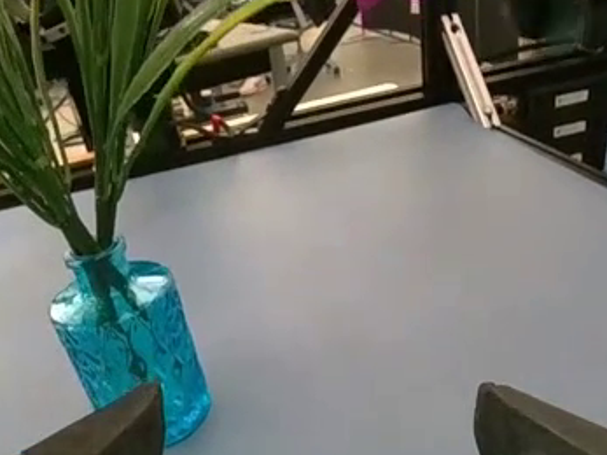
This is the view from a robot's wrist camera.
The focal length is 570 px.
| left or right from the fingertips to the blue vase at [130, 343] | Left. |
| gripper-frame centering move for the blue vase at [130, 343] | 7.9 cm to the left, 5.4 cm down. |
